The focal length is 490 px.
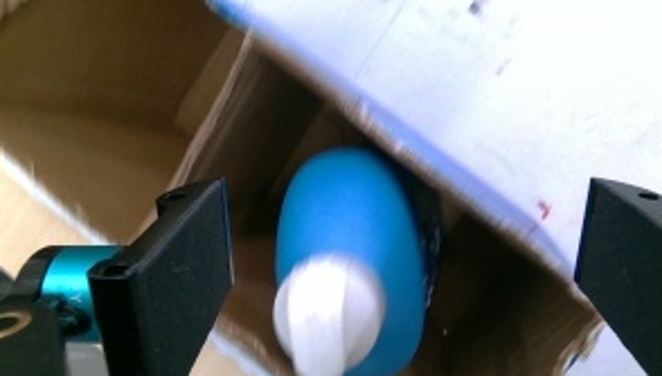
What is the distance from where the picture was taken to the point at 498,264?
12.12 inches

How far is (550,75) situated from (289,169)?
0.177 m

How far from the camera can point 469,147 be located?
0.310m

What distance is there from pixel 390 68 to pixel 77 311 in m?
0.273

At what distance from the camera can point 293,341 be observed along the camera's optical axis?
0.128 meters

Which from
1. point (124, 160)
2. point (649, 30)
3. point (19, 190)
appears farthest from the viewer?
point (19, 190)

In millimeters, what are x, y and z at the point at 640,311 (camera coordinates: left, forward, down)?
(-55, 82, 22)

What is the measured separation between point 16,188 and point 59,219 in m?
0.045

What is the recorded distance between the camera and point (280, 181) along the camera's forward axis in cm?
33.0

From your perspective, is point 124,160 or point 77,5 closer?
point 77,5

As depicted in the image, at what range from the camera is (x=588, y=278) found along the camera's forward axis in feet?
0.340

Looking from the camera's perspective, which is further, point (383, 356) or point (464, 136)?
point (464, 136)

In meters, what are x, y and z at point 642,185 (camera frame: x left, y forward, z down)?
(-0.192, 0.287, -0.001)

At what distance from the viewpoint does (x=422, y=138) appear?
31.8 centimetres

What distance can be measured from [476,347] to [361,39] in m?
0.203

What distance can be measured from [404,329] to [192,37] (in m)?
0.231

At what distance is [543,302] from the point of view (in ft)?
0.704

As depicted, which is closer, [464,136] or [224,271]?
[224,271]

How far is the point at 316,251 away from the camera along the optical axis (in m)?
0.148

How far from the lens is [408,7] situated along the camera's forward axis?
0.312 metres

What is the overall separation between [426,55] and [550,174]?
0.359ft

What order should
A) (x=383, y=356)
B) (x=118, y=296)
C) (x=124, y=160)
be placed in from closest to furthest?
1. (x=118, y=296)
2. (x=383, y=356)
3. (x=124, y=160)

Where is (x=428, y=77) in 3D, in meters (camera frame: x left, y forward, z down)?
(-0.064, 0.313, -0.071)
